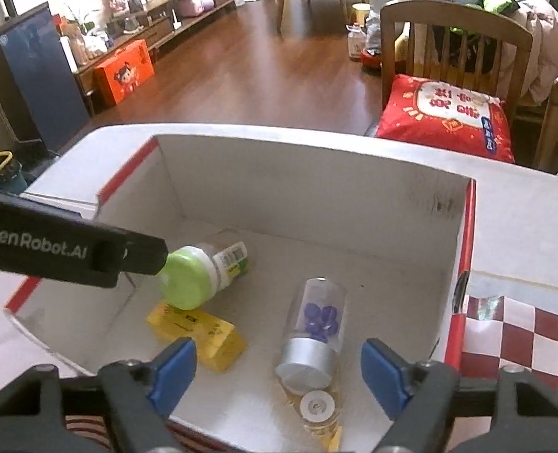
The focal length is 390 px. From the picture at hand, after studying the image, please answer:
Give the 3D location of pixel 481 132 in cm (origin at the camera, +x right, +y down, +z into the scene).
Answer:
(49.0, -23.7, 84.3)

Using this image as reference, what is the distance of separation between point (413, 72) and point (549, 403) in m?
1.694

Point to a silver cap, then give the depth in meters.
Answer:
(306, 365), 0.233 meters

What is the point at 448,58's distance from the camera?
1.449 meters

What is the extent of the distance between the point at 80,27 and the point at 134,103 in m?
0.770

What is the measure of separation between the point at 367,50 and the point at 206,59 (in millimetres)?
1270

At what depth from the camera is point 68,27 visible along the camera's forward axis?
84.70 inches

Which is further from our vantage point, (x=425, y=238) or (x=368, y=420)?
(x=425, y=238)

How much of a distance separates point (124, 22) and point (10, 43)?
124.3 centimetres

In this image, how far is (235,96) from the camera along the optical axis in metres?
2.326

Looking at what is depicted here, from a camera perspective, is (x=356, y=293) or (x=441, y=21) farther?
(x=441, y=21)

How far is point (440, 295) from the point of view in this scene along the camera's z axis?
312mm

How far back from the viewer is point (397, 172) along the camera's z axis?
0.284 meters

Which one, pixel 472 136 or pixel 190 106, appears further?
pixel 190 106

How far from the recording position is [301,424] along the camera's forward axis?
25.3cm

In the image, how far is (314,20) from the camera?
10.927ft

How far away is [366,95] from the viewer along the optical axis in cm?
215.4

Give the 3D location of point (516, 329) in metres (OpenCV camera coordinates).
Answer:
(0.196, 0.081, 0.272)

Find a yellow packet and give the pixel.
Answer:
[199, 331]

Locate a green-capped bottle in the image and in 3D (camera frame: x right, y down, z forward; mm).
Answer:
[195, 276], at (-61, 36, 280)
